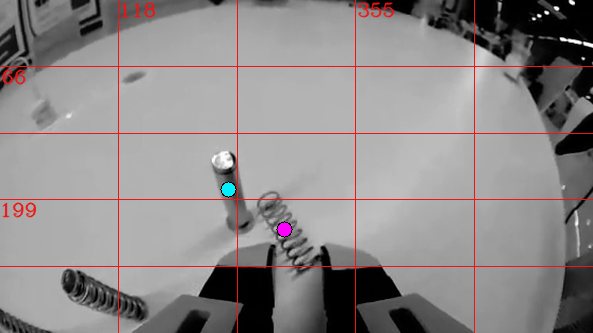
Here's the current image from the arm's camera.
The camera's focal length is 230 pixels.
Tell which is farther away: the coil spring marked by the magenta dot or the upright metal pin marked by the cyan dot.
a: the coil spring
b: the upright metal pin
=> a
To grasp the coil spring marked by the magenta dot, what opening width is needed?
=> 0.016 m
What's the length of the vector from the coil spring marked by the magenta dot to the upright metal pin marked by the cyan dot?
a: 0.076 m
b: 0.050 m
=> b
